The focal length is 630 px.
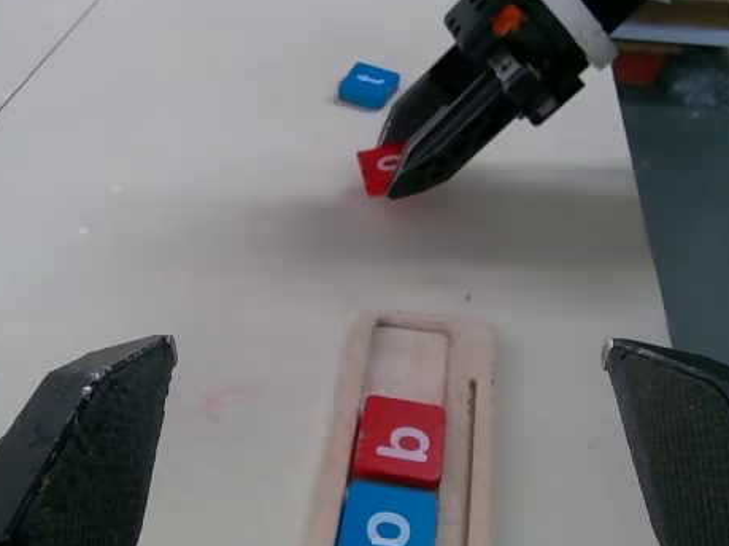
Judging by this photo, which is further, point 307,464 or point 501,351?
point 501,351

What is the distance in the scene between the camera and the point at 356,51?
0.43 metres

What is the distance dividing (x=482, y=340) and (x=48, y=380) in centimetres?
20.5

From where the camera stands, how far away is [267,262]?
291mm

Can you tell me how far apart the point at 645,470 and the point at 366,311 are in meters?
0.18

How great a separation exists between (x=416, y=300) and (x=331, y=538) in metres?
0.11

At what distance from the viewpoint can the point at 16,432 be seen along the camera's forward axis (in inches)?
2.56

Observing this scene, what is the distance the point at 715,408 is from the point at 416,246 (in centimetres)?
22.8

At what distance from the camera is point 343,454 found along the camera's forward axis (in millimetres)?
221

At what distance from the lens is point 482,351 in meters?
0.26

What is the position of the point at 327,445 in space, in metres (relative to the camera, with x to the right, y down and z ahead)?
(-0.014, 0.064, 0.227)

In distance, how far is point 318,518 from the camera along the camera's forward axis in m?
0.20

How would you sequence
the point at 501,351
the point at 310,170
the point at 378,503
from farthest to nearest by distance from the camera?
the point at 310,170 → the point at 501,351 → the point at 378,503

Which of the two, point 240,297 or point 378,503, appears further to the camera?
point 240,297

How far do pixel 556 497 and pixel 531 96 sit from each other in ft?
0.52

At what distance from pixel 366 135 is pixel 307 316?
13.5cm

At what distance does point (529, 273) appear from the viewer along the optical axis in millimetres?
291

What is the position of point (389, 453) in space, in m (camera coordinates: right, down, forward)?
(0.009, 0.063, 0.217)

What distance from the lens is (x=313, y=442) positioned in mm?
229

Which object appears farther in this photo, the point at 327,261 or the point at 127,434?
the point at 327,261

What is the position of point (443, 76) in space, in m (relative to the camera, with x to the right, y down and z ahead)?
(0.037, -0.092, 0.304)

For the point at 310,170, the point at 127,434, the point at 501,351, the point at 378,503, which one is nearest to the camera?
the point at 127,434

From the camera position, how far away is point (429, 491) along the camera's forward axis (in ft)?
0.70
